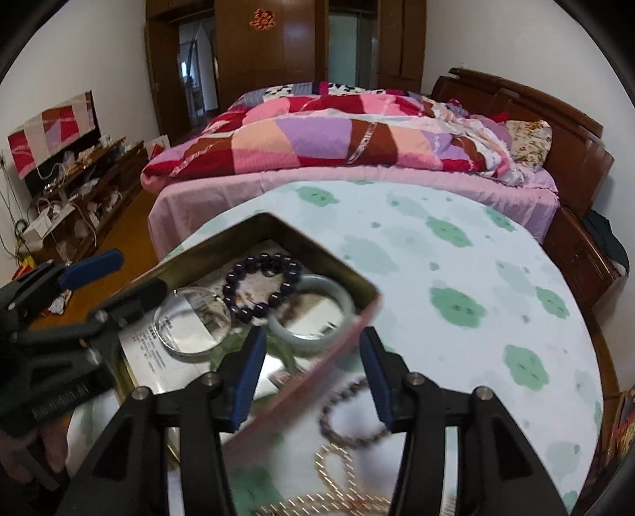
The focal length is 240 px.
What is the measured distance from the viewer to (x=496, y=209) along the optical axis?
764 millimetres

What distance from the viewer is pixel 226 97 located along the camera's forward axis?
2.338 m

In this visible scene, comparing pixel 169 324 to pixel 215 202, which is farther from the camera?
pixel 215 202

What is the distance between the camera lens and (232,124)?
90.1cm

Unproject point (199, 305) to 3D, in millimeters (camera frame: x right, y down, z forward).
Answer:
(-102, 31, 207)

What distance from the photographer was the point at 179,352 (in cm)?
17.2

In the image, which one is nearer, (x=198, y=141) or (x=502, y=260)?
(x=502, y=260)

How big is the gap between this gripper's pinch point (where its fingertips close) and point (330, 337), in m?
0.055

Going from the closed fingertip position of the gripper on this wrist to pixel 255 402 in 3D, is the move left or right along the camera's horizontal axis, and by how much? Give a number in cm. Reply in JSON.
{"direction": "left", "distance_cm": 4.0}

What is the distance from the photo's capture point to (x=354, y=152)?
2.355ft

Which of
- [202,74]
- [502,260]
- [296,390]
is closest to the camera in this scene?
[296,390]

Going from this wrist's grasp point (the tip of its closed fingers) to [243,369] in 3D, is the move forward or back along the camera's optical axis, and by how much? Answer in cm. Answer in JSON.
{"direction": "back", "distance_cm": 4.2}

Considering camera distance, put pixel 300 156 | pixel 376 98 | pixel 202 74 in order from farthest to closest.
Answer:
pixel 202 74, pixel 376 98, pixel 300 156

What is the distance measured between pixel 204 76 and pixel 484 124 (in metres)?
4.434

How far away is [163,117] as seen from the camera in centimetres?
230.6

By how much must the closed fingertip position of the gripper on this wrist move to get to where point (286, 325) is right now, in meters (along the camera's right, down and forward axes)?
(-0.021, 0.009, 0.072)

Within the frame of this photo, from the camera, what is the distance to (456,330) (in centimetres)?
19.3

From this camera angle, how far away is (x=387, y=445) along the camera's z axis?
133 millimetres

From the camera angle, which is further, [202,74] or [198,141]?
[202,74]

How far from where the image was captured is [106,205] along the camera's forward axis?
1.286 metres

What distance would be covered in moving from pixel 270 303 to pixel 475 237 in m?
0.280

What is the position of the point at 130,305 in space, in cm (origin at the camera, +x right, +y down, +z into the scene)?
(-9.3, 1.8, 10.0)

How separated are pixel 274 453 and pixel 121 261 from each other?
0.180 metres

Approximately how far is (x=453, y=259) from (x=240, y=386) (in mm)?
266

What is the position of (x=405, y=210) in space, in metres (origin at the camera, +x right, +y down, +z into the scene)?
(0.132, -0.083, 0.311)

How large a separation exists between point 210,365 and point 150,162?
2.814 ft

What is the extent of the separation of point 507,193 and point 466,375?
1015mm
